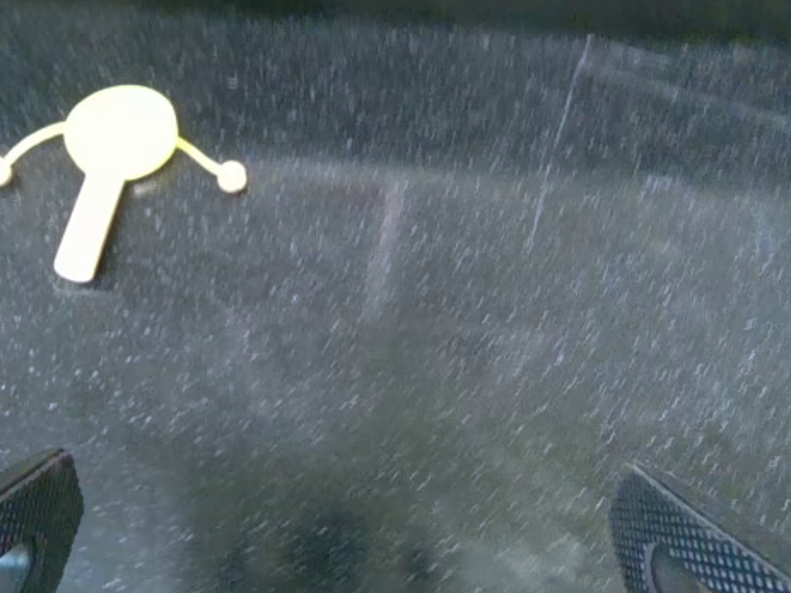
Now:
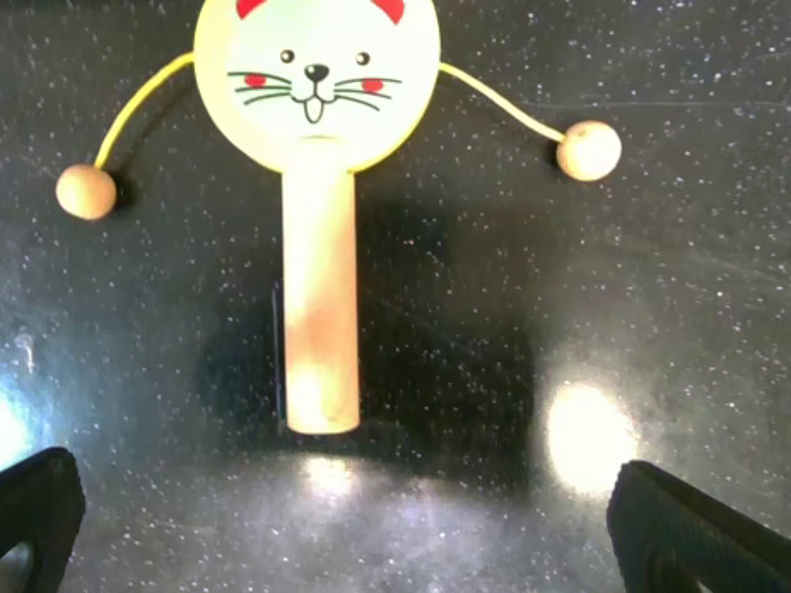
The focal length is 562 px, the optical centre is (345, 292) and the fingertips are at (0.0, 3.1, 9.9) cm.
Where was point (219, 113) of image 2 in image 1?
[70, 149]
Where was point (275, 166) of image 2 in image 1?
[84, 170]
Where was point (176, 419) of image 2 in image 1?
out of view
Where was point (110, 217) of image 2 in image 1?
[4, 188]
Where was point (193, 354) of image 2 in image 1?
[20, 252]
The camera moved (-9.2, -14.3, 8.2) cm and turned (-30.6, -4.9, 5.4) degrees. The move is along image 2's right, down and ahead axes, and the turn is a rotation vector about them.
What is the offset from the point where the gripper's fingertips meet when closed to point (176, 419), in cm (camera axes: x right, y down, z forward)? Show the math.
Match in image 1: out of view, so can't triangulate
Estimated depth ≈ 13.3 cm
Right of the camera = (x − centre x) × depth / focal length = (176 − 345) × 13.3 / 562 = -4.0 cm
Down from the camera = (y − centre y) × depth / focal length = (419 − 292) × 13.3 / 562 = 3.0 cm
Offset = (right, down, depth) − fingertips = (-4.0, 3.0, 13.3) − (0.0, 3.1, 9.9) = (-4.0, -0.1, 3.4) cm
Would the fingertips close on that exact spot? no
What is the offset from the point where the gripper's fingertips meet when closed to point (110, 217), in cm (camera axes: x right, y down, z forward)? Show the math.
Match in image 1: (4, 188)
Lens distortion: small
Without the rotation = (4, 188) rotated by (30.6, 4.9, -5.4) degrees = (-39, -135)
Parallax in y = -135 − 217 = -352 px
Pixels from centre = -135 − 292 = -427 px
Depth = (focal length × move down − pixels from centre × move ahead) / parallax = (562 × (-14.3) − (-427) × 8.2) / (-352) = (-8036.6 − (-3501.4)) / (-352) = -4535.2 / (-352) = 12.9 cm
Right of the camera = (x − centre x) × depth / focal length = (110 − 345) × 12.9 / 562 = -5.4 cm
Down from the camera = (y − centre y) × depth / focal length = (217 − 292) × 12.9 / 562 = -1.7 cm
Offset = (right, down, depth) − fingertips = (-5.4, -1.7, 12.9) − (0.0, 3.1, 9.9) = (-5.4, -4.8, 3.0) cm
Would the fingertips close on that exact spot? no
